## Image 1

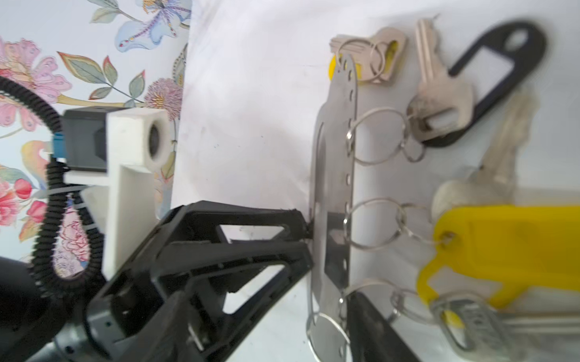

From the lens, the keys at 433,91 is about twelve centimetres away.
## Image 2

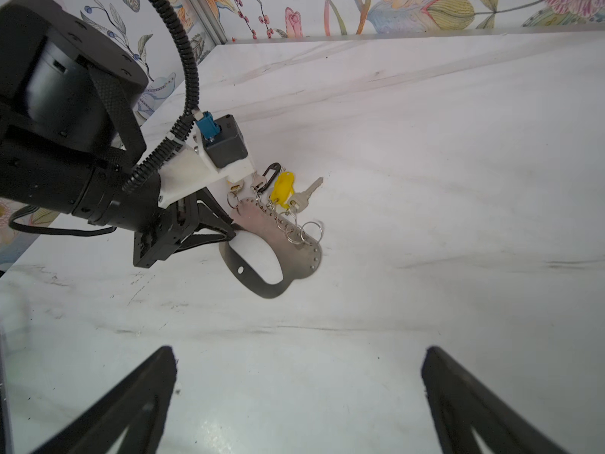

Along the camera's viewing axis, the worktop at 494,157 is twenty-five centimetres out.
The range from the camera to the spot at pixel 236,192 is thirty-six centimetres.
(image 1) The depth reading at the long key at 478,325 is ten centimetres.
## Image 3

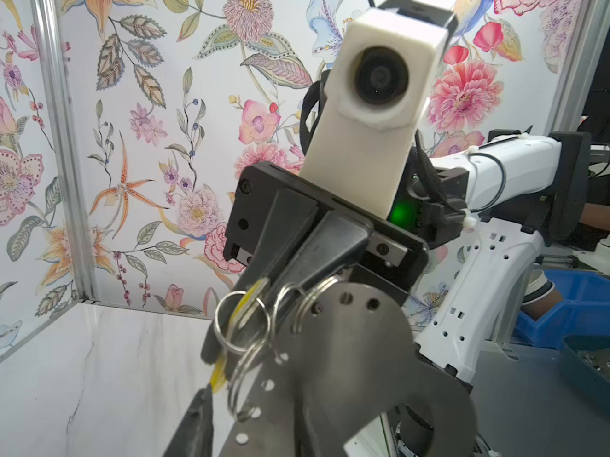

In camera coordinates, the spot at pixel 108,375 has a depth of fifty-two centimetres.
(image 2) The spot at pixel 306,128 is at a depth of thirty-seven centimetres.
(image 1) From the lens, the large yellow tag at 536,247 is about eight centimetres away.
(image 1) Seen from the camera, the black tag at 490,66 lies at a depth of ten centimetres.
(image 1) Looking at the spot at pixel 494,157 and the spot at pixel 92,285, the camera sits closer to the spot at pixel 494,157.
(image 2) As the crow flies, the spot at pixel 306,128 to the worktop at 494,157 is twenty-three centimetres.
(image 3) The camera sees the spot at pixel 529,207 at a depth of forty-two centimetres.
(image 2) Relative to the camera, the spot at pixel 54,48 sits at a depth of thirteen centimetres.
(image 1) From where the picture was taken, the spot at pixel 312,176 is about seventeen centimetres away.
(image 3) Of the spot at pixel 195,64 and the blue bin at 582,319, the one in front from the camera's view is the spot at pixel 195,64.
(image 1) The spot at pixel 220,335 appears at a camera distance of fifteen centimetres.
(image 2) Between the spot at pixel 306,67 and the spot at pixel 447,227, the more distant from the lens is the spot at pixel 306,67.
